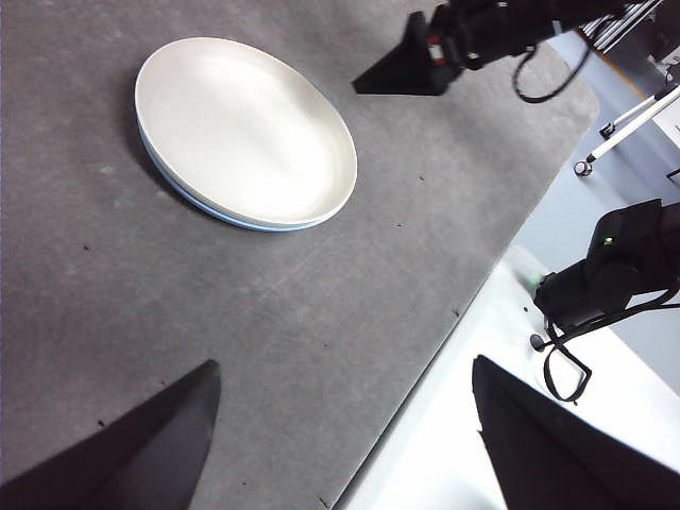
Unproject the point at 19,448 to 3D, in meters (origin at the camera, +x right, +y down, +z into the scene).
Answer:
(-0.189, 0.111, 0.277)

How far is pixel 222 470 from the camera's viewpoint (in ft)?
1.056

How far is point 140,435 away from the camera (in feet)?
0.279

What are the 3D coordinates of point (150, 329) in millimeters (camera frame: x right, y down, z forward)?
(-138, 52, 339)

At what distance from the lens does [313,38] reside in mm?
570

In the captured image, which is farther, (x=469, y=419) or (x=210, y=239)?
(x=469, y=419)

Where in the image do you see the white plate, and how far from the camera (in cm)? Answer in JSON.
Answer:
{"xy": [244, 134], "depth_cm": 45.4}

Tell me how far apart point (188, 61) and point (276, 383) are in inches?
11.91

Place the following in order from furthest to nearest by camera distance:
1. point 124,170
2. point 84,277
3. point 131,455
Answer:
point 124,170
point 84,277
point 131,455

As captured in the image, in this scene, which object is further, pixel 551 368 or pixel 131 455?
pixel 551 368

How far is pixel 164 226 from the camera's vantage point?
1.238 ft

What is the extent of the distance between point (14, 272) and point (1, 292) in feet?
0.050

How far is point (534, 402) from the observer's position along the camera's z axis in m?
0.094

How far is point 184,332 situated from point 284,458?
115 mm

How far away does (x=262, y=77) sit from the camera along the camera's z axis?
49.0cm

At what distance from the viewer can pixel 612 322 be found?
465 millimetres

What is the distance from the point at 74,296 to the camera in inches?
12.79

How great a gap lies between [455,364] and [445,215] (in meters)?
0.172
